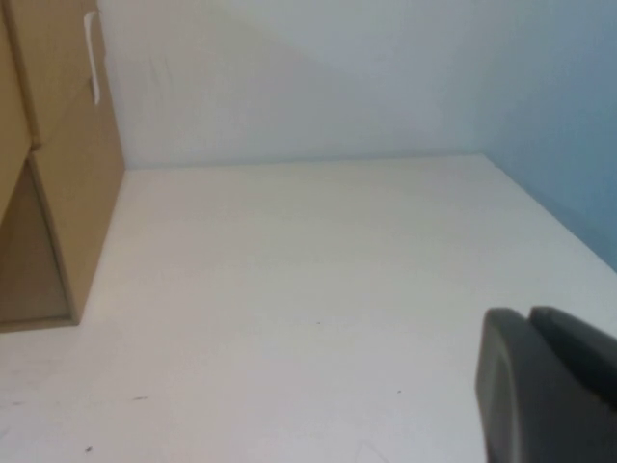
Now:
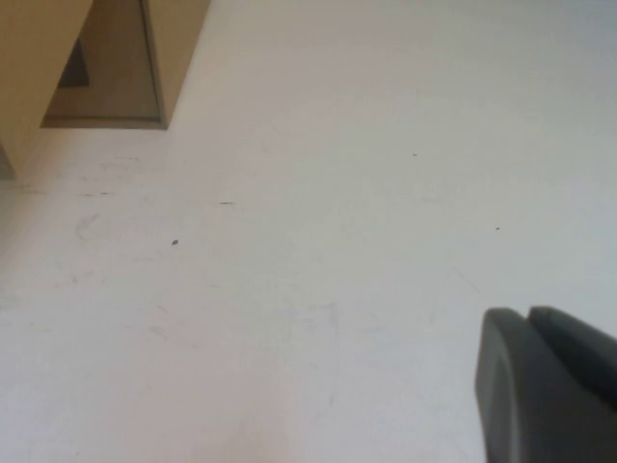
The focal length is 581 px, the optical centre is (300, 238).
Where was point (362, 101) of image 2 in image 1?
[265, 274]
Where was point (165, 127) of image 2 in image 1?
[76, 323]
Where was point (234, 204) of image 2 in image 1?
[147, 398]
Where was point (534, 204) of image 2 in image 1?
[425, 360]
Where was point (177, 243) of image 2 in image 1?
[91, 450]
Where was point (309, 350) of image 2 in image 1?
out of view
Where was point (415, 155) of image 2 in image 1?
[316, 323]
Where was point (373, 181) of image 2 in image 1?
[280, 354]
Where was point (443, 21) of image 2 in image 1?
[331, 189]
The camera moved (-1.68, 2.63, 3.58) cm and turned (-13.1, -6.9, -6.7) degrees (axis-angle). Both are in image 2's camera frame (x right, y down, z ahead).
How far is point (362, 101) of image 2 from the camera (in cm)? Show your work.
In image 1: (265, 274)
Lens distortion: small
Corrected for the turn = (265, 274) rotated by (13.1, 6.9, 6.7) degrees = (339, 140)
Parallax in y = 140 - 101 = 39 px
Pixels from centre = 140 - 238 = -98 px
Depth = (focal length * move down - pixels from centre * move ahead) / parallax = (581 * 2.63 - (-98) * 3.58) / 39 = (1528.03 - (-350.84)) / 39 = 1878.87 / 39 = 48.2 cm
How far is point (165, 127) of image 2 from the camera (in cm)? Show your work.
In image 1: (76, 323)
Lens distortion: small
Corrected for the turn = (76, 323) rotated by (13.1, 6.9, 6.7) degrees = (153, 167)
Parallax in y = 167 - 127 = 40 px
Pixels from centre = 167 - 238 = -71 px
Depth = (focal length * move down - pixels from centre * move ahead) / parallax = (581 * 2.63 - (-71) * 3.58) / 40 = (1528.03 - (-254.18)) / 40 = 1782.21 / 40 = 44.6 cm
